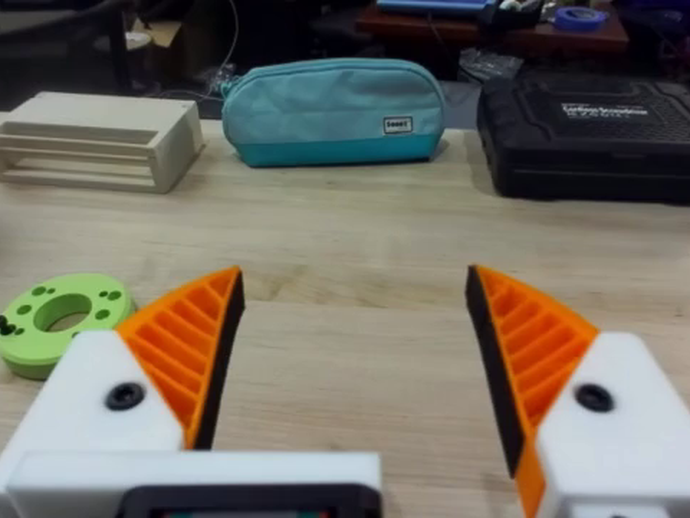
<question>camera to pixel <56, 107> distance pls
(a) 234 cm (b) 56 cm (c) 146 cm (d) 91 cm</question>
<answer>b</answer>
<question>What's the camera's distance to pixel <584, 146>?
(a) 22 cm (b) 48 cm (c) 104 cm</question>
<answer>b</answer>
<question>Estimate how far pixel <584, 146> lies from pixel <564, 222> in the physical scene.
(a) 7 cm (b) 5 cm (c) 2 cm (d) 3 cm</question>
<answer>a</answer>
<question>Give me the direct distance from pixel <56, 107> to pixel <99, 30>.
(a) 113 cm (b) 69 cm</question>
<answer>b</answer>
